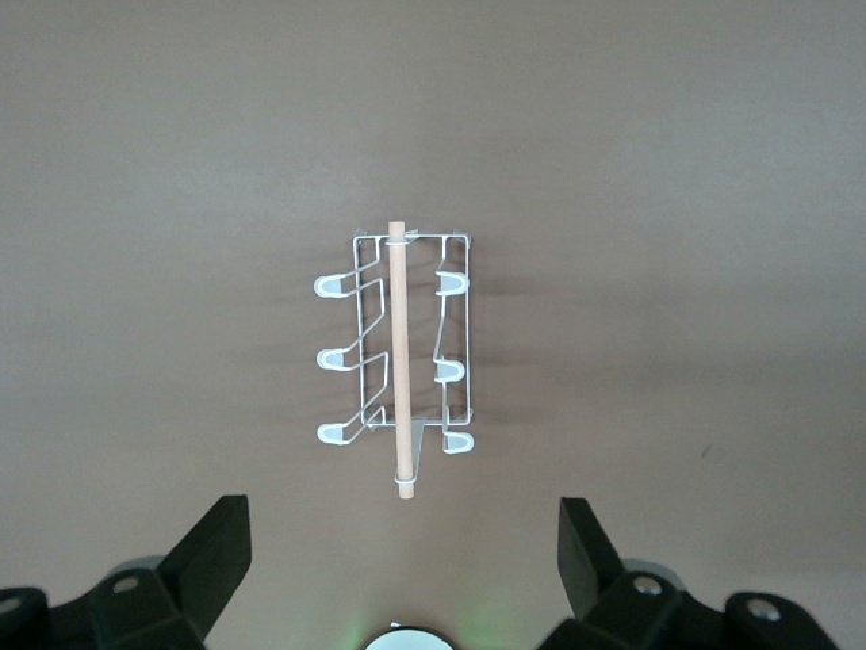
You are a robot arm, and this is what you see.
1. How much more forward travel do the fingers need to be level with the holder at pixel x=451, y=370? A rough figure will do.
roughly 31 cm
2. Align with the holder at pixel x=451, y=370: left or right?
right
